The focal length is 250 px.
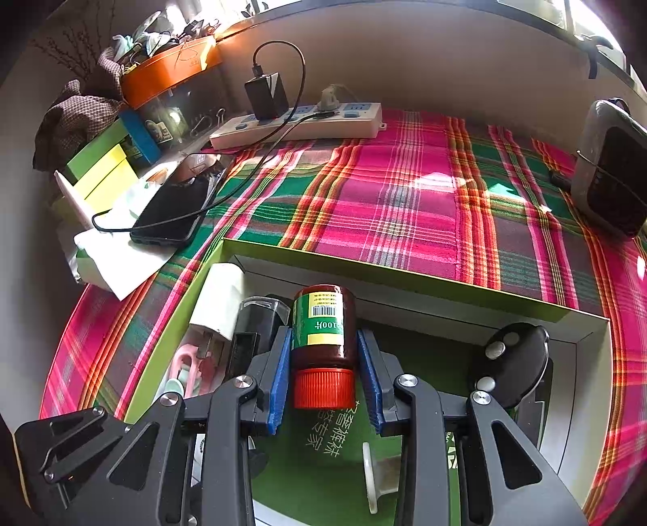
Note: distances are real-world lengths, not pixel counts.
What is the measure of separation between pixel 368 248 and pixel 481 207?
108 millimetres

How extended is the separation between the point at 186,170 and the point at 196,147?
7.09 inches

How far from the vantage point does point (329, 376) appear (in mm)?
97

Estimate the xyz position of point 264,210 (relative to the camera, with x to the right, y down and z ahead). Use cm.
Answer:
(-4.9, -5.2, 20.4)

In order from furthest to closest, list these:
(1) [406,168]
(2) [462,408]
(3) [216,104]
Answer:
(3) [216,104] → (1) [406,168] → (2) [462,408]

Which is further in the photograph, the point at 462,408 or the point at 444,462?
the point at 462,408

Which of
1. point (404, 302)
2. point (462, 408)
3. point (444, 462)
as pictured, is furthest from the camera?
point (404, 302)

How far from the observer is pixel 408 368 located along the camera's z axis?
115mm

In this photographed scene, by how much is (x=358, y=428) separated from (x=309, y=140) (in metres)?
0.302

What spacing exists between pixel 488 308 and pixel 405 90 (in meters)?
0.378

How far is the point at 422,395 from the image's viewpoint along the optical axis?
0.069 m

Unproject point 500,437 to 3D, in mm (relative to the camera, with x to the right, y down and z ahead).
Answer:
(54, 50, 48)

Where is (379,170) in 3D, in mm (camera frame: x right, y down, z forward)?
(55, -96, 218)

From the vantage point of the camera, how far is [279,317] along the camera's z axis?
12.8cm

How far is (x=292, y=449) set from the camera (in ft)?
0.332

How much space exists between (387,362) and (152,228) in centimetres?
23.1

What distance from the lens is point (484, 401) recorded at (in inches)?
2.40

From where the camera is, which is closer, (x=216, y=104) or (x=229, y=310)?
(x=229, y=310)

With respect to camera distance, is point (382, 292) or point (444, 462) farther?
point (382, 292)

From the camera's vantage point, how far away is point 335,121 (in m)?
0.256

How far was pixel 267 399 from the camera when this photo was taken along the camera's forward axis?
0.072 metres

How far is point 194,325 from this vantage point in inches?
4.60

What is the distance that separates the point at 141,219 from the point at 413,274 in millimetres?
251
